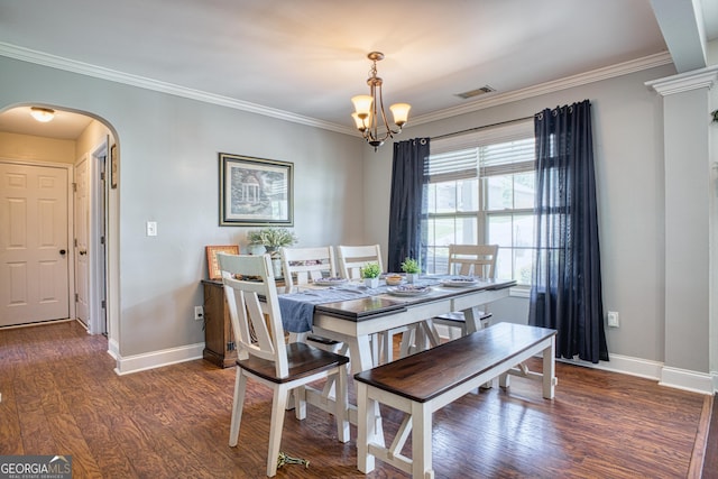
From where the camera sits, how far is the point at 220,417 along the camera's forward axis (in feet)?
8.09

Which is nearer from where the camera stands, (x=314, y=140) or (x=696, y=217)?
(x=696, y=217)

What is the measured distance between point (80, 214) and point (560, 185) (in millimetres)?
5567

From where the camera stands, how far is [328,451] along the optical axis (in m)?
2.07

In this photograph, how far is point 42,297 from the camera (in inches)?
202

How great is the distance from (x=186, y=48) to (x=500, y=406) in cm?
324

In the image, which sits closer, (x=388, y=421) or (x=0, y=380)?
(x=388, y=421)

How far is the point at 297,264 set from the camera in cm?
316

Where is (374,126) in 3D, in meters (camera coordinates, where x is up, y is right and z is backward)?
(0.87, 0.12, -3.06)

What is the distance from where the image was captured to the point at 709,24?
2609mm

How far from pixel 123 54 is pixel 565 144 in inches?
139

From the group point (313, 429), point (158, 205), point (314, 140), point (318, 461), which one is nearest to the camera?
point (318, 461)

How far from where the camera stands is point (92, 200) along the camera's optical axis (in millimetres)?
4535

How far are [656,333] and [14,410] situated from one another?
4.54m

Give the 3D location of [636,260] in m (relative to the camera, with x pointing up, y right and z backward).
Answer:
(-0.17, 2.18, -3.13)

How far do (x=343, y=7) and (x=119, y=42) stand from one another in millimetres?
1599

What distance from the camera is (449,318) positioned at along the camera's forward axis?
312 centimetres

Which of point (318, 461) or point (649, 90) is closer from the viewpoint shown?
point (318, 461)

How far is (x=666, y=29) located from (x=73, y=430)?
4.08 metres

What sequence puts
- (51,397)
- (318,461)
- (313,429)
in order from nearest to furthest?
1. (318,461)
2. (313,429)
3. (51,397)

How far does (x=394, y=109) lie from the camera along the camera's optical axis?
8.79 ft

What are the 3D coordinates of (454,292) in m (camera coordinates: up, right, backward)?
(-0.32, 0.59, -2.44)

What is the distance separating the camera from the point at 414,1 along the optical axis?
2.24m
